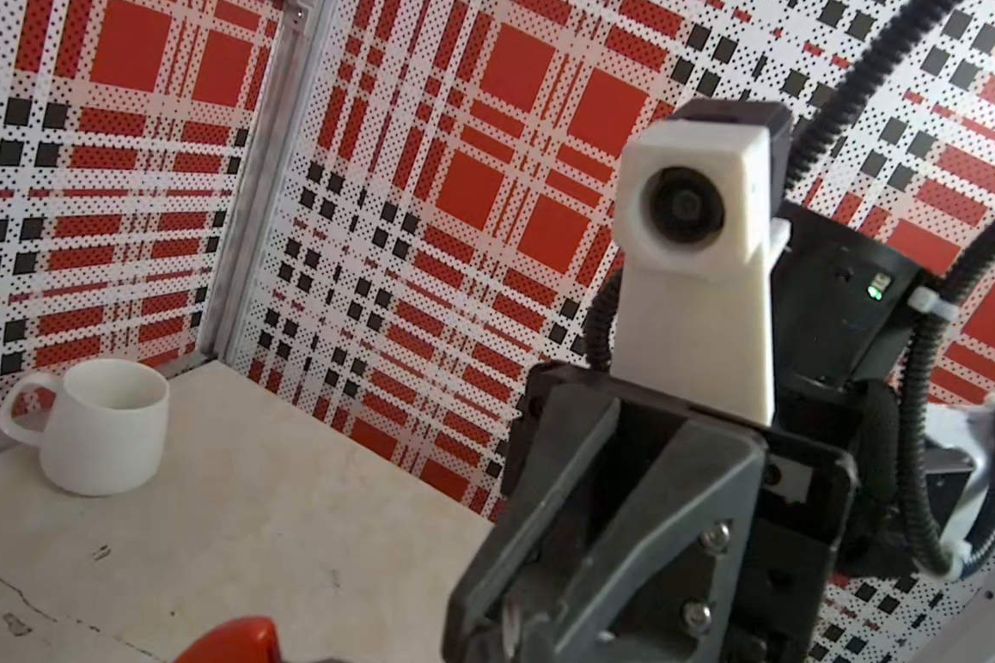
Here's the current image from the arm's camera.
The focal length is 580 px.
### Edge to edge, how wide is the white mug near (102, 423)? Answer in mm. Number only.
145

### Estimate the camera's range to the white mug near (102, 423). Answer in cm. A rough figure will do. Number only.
49

